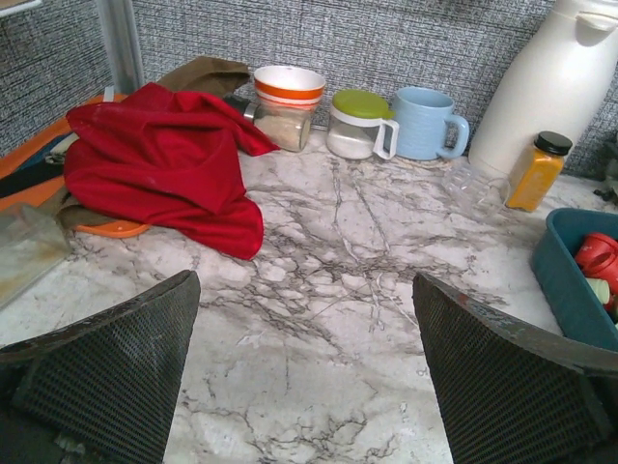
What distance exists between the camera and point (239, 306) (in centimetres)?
36.5

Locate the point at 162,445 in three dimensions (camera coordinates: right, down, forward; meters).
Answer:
(-0.045, 0.065, 0.115)

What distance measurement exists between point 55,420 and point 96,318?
3.2cm

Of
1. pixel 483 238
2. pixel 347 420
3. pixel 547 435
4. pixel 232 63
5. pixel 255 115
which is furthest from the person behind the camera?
pixel 232 63

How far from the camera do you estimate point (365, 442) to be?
28.8cm

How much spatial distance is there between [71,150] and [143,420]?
0.406m

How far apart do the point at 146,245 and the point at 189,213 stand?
0.189ft

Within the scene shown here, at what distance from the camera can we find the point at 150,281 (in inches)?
14.66

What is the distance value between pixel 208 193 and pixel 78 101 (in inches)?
13.70

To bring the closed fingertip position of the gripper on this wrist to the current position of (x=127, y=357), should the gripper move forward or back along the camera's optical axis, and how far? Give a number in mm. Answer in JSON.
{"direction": "back", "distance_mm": 55}

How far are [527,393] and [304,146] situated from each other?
55.2 cm

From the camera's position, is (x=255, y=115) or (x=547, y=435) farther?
(x=255, y=115)

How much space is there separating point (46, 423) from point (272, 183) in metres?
0.461

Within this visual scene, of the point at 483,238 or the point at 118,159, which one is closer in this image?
the point at 118,159

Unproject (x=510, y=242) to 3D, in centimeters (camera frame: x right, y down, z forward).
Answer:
(26.2, 1.1, 48.9)

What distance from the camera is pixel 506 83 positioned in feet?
1.747

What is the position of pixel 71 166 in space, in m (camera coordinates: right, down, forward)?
(-0.243, -0.068, 0.385)

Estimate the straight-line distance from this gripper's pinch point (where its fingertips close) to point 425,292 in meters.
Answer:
0.050

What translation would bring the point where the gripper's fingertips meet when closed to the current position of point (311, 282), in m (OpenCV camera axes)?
(0.009, 0.034, 0.247)

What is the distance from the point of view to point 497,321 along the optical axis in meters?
0.092

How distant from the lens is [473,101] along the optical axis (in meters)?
0.658

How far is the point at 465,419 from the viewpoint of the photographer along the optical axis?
0.097 m

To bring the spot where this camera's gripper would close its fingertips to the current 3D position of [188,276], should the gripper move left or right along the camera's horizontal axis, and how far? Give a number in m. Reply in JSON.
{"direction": "left", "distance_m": 0.038}

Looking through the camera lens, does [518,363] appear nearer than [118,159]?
Yes

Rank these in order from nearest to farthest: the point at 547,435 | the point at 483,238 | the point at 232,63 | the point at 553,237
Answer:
the point at 547,435 → the point at 553,237 → the point at 483,238 → the point at 232,63

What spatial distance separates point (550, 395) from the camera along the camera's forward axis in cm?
6.2

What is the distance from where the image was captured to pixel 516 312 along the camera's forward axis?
402 millimetres
